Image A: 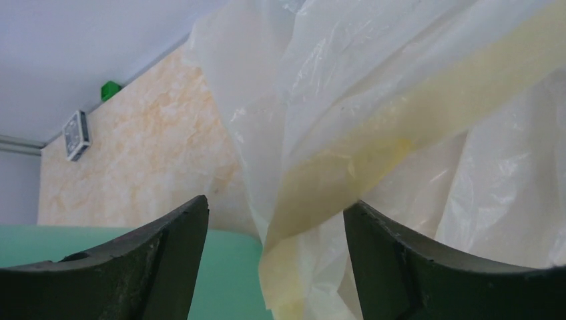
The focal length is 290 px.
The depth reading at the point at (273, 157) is 340 mm.
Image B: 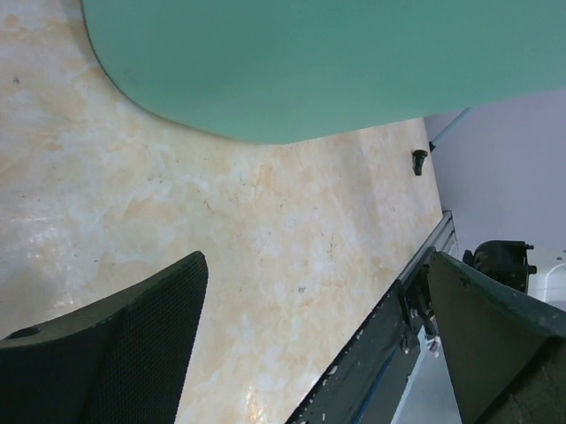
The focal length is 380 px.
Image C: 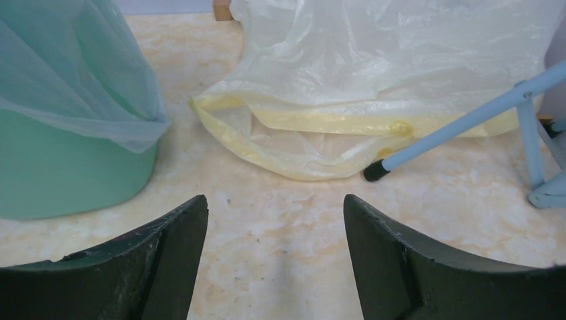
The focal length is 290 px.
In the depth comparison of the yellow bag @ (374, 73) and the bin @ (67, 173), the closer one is the bin.
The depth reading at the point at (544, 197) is 288 mm.
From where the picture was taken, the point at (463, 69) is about 299 mm away.
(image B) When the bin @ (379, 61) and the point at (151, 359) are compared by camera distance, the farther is the bin @ (379, 61).
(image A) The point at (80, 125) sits 585 mm from the camera.
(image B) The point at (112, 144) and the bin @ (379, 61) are 137 mm apart.
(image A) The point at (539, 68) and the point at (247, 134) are 279 mm apart.
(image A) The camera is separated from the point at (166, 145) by 454 mm.
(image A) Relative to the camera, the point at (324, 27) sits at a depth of 326 mm.
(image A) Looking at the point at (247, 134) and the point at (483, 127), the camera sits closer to the point at (483, 127).
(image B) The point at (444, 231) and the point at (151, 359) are 750 mm apart.
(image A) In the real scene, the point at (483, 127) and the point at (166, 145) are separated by 412 mm, point to point.
